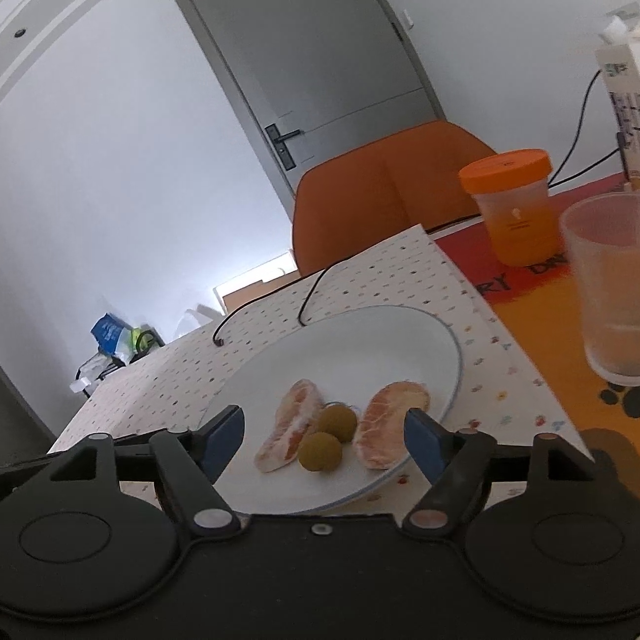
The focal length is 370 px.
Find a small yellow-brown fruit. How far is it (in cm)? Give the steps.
Pixel: (321, 450)
Endpoints: (298, 451), (341, 451)
Apparent size = 341 - 298 = 43 px
Actual size ≈ 2.7 cm
Depth = focal length × actual size / apparent size = 370 × 2.7 / 43 = 23.2 cm
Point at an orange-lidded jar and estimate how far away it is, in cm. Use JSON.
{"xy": [507, 185], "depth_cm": 29.3}
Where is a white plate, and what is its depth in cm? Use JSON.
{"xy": [351, 354], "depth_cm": 31.4}
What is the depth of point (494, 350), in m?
0.248
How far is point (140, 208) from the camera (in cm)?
168.7
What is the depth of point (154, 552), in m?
0.044
